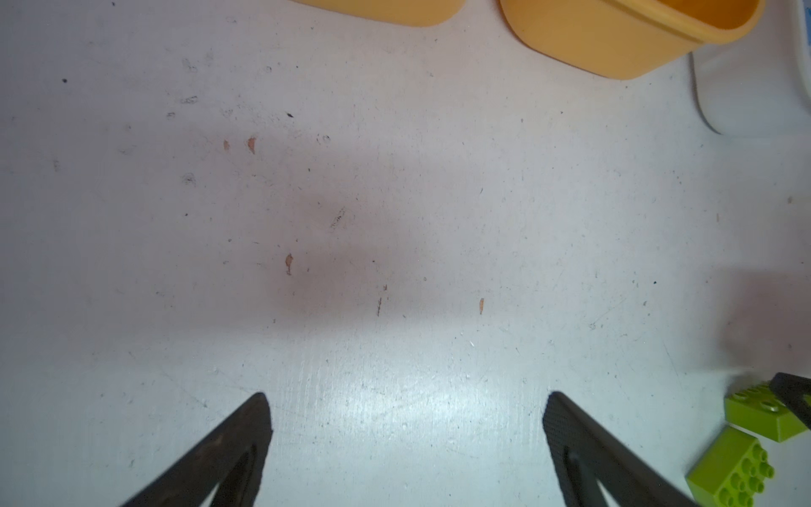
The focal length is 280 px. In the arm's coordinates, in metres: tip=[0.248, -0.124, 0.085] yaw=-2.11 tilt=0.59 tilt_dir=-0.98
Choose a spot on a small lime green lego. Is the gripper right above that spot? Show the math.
Small lime green lego: pixel (733, 469)
Spot straight below the gripper: (368, 349)
Offset right in the picture ~ 0.287 m
Offset up in the picture ~ -0.106 m
Picture right, in the arm's axes = (cos(yaw), sin(yaw)) = (cos(-2.11), sin(-2.11)) = (-0.513, -0.858)
Picture up, in the arm's axes = (-sin(yaw), cos(yaw)) = (0.858, -0.513)
Move = offset right * picture right + offset up * picture up = 0.287 * (-0.513, -0.858) + (-0.106) * (0.858, -0.513) = (-0.238, -0.192) m
New position = tip + move = (0.248, -0.124) + (-0.238, -0.192) = (0.010, -0.316) m
Distance to move = sqrt((-0.238)**2 + (-0.192)**2) = 0.306 m
Lined up (within 0.02 m)? 0.306 >= 0.02, so no
